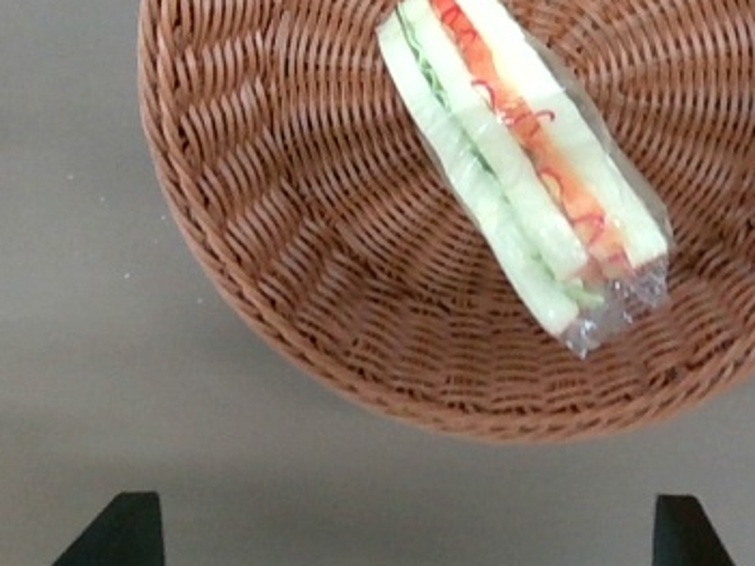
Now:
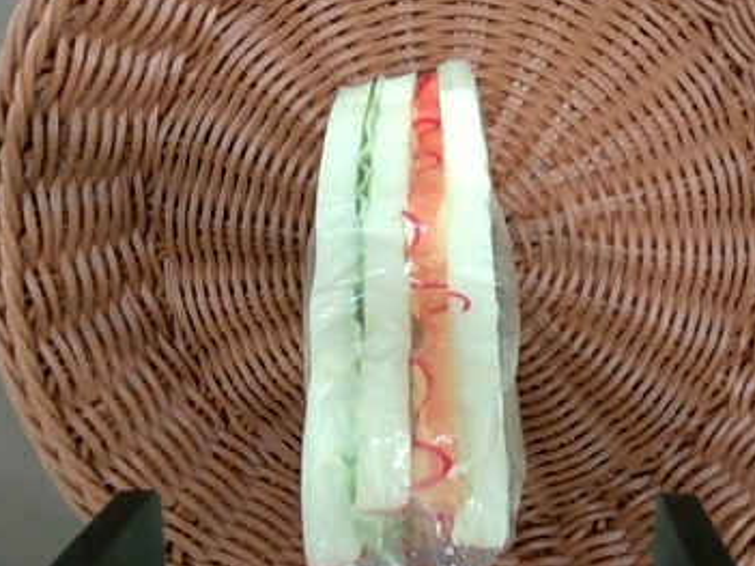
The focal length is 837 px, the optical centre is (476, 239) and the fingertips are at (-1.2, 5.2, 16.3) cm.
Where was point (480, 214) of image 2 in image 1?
[524, 50]
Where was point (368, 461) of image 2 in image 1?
[547, 245]
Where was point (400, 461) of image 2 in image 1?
[567, 233]
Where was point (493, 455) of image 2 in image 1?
[625, 197]
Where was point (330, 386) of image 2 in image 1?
[495, 220]
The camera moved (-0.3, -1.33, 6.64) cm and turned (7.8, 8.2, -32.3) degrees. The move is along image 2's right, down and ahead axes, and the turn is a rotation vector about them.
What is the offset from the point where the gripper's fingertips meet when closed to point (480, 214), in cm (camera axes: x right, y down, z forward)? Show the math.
In image 1: (524, 50)
Lens distortion: small
Without the rotation = (524, 50) rotated by (-7.8, -8.2, 32.3) degrees = (471, 183)
Shift in y = 183 - 214 = -31 px
Pixels from centre = 183 - 239 = -56 px
Depth = (focal length × move down - pixels from centre × move ahead) / shift = (837 × (-1.33) - (-56) × 6.64) / (-31) = (-1113.21 - (-371.84)) / (-31) = -741.37 / (-31) = 23.9 cm
Right of the camera = (x - centre x) × depth / focal length = (480 - 476) × 23.9 / 837 = 0.1 cm
Down from the camera = (y - centre y) × depth / focal length = (214 - 239) × 23.9 / 837 = -0.7 cm
Offset = (right, down, depth) - fingertips = (0.1, -0.7, 23.9) - (-1.2, 5.2, 16.3) = (1.3, -5.9, 7.6) cm
If I closed now, would that point be between the fingertips? no
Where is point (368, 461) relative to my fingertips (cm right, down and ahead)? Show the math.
In image 1: (547, 245)
Lens distortion: small
Without the rotation = (547, 245) rotated by (-7.8, -8.2, 32.3) degrees = (387, 358)
Shift in y = 358 - 461 = -103 px
Pixels from centre = 358 - 239 = 119 px
Depth = (focal length × move down - pixels from centre × move ahead) / shift = (837 × (-1.33) - 119 × 6.64) / (-103) = (-1113.21 - 790.16) / (-103) = -1903.37 / (-103) = 18.5 cm
Right of the camera = (x - centre x) × depth / focal length = (368 - 476) × 18.5 / 837 = -2.4 cm
Down from the camera = (y - centre y) × depth / focal length = (461 - 239) × 18.5 / 837 = 4.9 cm
Offset = (right, down, depth) - fingertips = (-2.4, 4.9, 18.5) - (-1.2, 5.2, 16.3) = (-1.2, -0.3, 2.2) cm
If I closed now, would that point be between the fingertips? no
